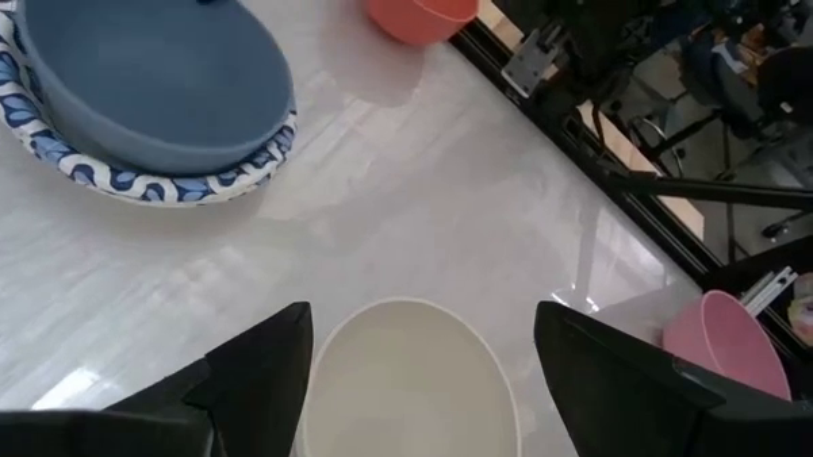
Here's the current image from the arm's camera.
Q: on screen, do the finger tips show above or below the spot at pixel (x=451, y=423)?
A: above
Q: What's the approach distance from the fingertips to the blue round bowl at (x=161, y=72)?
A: 28.4 centimeters
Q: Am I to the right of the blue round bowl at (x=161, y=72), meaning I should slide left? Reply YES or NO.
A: YES
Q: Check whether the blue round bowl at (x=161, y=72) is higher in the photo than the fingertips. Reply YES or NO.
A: YES
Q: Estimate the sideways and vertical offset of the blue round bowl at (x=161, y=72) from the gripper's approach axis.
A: left: 19.2 centimeters, up: 6.9 centimeters
